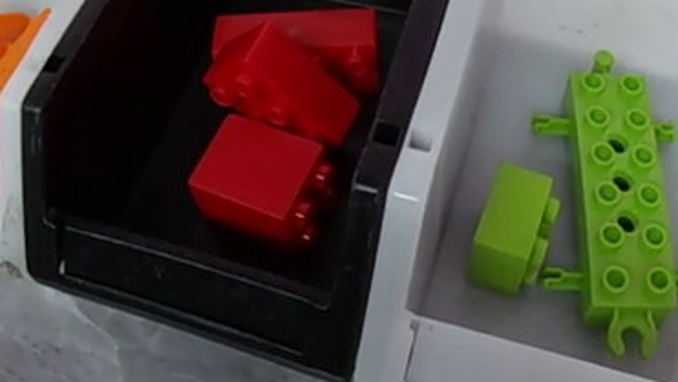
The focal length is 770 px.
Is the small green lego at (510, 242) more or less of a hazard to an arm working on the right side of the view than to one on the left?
more
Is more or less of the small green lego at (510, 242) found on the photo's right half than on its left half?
more
